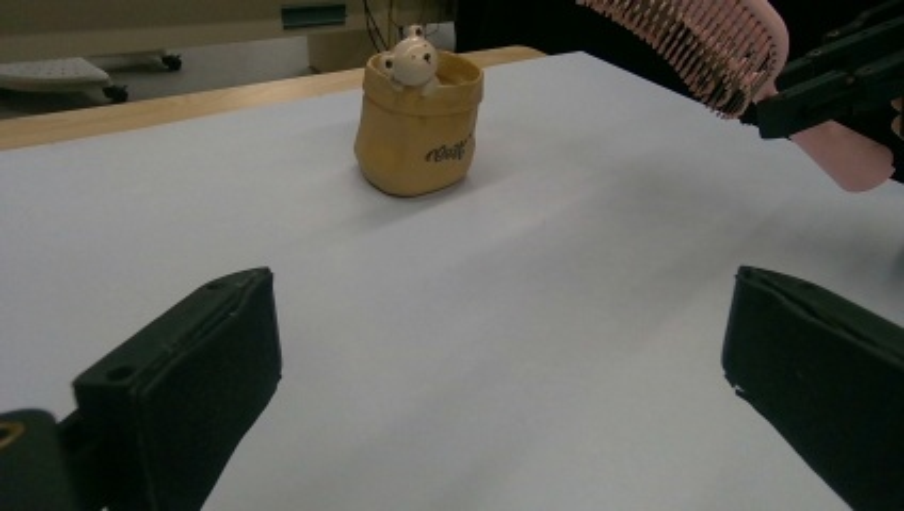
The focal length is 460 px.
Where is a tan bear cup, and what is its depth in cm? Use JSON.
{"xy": [418, 120], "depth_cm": 28.3}
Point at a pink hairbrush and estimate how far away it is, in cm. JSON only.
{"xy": [717, 37], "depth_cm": 23.2}
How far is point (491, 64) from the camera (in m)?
0.612
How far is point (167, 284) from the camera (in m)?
0.235
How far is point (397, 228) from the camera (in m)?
0.293
